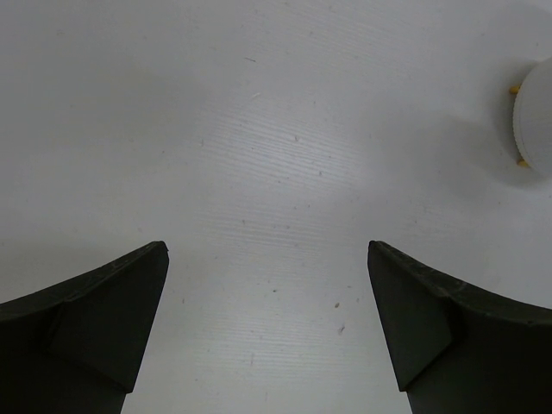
Estimate the camera's range to the spot at pixel x=19, y=113. Reply in plain English.
The depth of the spot at pixel x=19, y=113 is 25.6 centimetres.
Calculate the distance from the spot at pixel x=306, y=115 to the spot at pixel x=19, y=113. Reply in plain English.
From the spot at pixel x=306, y=115 to the spot at pixel x=19, y=113 it is 23.7 centimetres.
Camera-to-spot at pixel x=152, y=236 range? Reply in plain English.
Looking through the camera, the spot at pixel x=152, y=236 is about 29.1 centimetres away.
What's the distance to the spot at pixel x=306, y=115 from the camera position? Reply in plain English.
The camera depth at the spot at pixel x=306, y=115 is 32.6 centimetres.
what depth is the spot at pixel x=55, y=341 at
Reply in plain English.
From where the picture was taken, the spot at pixel x=55, y=341 is about 7.7 centimetres away.
